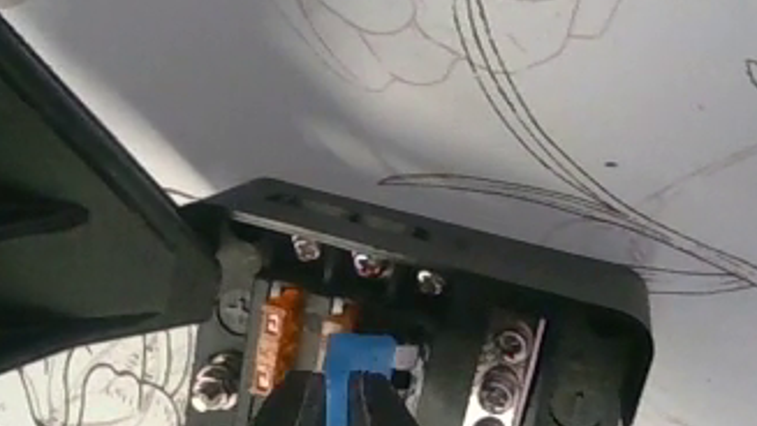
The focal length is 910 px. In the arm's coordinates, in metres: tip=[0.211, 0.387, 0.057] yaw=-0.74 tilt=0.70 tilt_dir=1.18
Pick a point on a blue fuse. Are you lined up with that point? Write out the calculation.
Blue fuse: at (353, 353)
Spot straight below the gripper: (336, 367)
Offset right in the image ≈ 0.001 m
Offset up in the image ≈ 0.001 m
Image right, in the arm's axes = (cos(yaw), sin(yaw)) = (cos(-0.74), sin(-0.74)) = (0.738, -0.674)
Image up, in the arm's axes = (-sin(yaw), cos(yaw)) = (0.674, 0.738)
Move = offset right × image right + offset up × image up = 0.001 × (0.738, -0.674) + 0.001 × (0.674, 0.738) = (0.001, 0.000) m
Goal = tip + move = (0.211, 0.387) + (0.001, 0.000) = (0.212, 0.387) m
Distance to move = √(0.001² + 0.000²) = 0.001 m
Lined up (within 0.02 m)? 0.001 < 0.02, so yes
